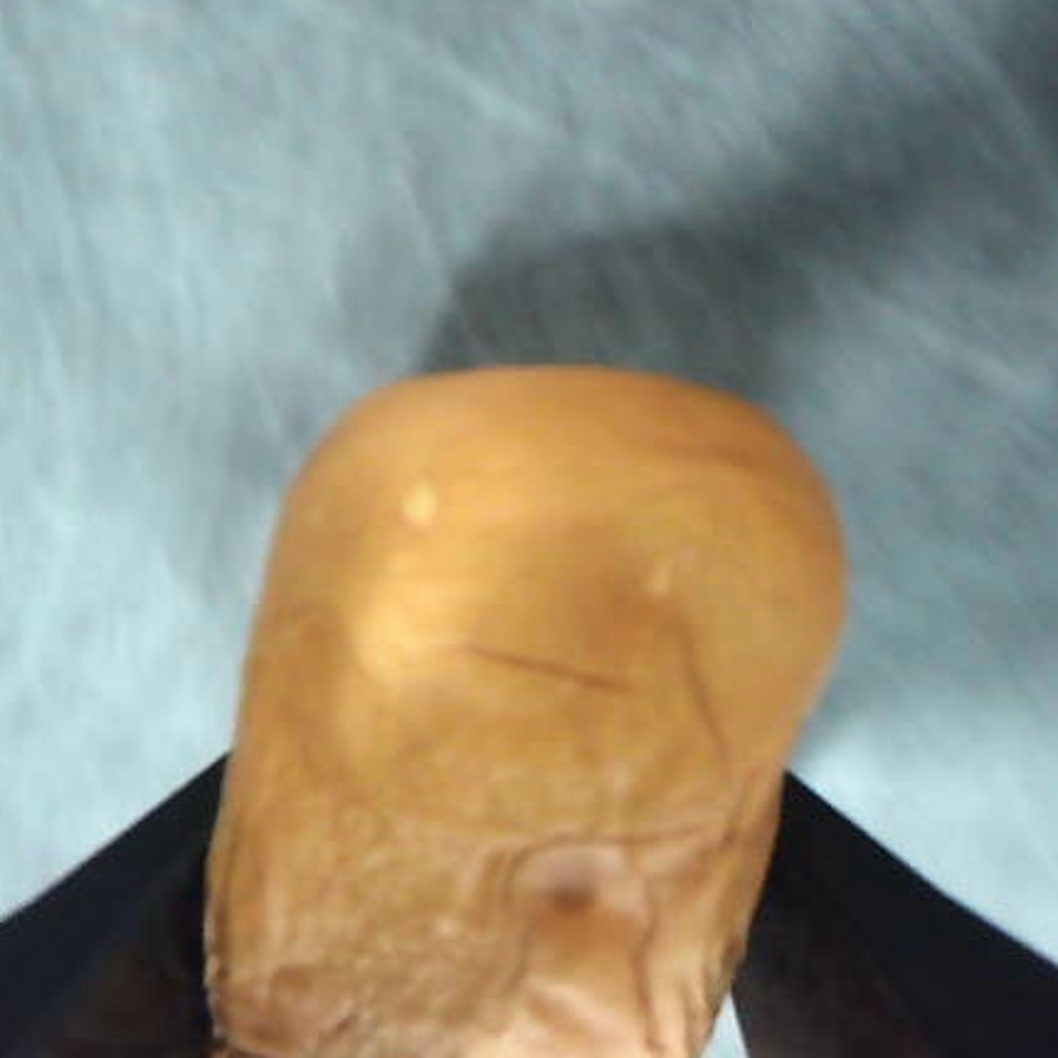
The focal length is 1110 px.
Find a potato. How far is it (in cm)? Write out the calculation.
Position in the image: (543, 657)
Edges: (240, 697), (780, 802)
Apparent size = √((780 − 240)² + (802 − 697)²) = 550 px
True size ≈ 4.2 cm
Depth = focal length × true size / apparent size = 1110 × 4.2 / 550 = 8.5 cm
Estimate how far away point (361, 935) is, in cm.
8.0
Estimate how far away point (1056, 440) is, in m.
0.108
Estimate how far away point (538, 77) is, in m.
0.101
